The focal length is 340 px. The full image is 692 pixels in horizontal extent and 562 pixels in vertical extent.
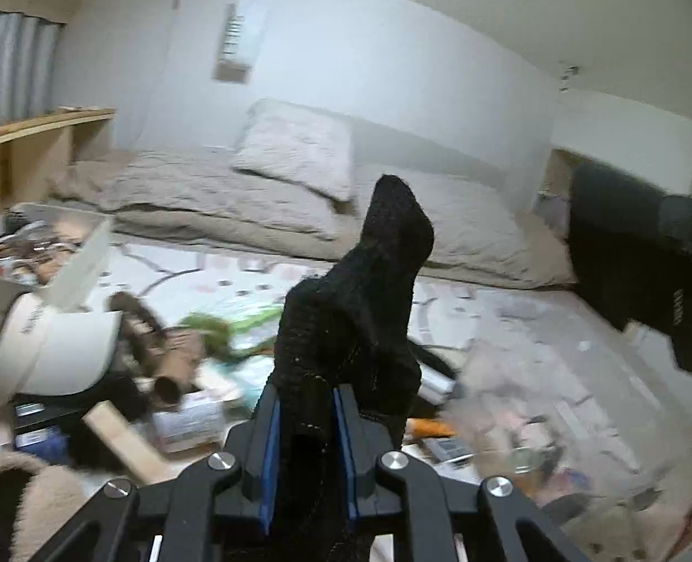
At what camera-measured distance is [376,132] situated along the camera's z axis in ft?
4.180

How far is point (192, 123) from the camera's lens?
1089mm

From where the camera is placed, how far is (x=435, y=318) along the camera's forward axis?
82.7 cm

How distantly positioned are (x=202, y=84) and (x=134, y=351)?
3.525 feet

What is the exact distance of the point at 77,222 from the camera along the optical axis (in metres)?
0.561

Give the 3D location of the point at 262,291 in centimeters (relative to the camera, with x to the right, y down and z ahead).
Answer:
(-17.8, 2.1, 72.2)

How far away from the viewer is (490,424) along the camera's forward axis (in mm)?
440

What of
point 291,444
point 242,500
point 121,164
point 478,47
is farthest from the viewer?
point 478,47

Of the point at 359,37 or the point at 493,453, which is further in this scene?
the point at 359,37

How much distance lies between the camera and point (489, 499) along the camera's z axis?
0.062 m

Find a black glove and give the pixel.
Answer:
[353, 328]

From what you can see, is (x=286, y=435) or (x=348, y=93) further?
(x=348, y=93)

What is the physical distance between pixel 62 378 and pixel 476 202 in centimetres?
132.7

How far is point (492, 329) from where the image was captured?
0.452 m

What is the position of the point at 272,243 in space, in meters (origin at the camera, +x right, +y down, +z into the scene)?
(-0.195, -0.101, 0.905)

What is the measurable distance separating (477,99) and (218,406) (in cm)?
151.1

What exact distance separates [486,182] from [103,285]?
1551 mm

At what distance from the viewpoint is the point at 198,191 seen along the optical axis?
83.1 cm
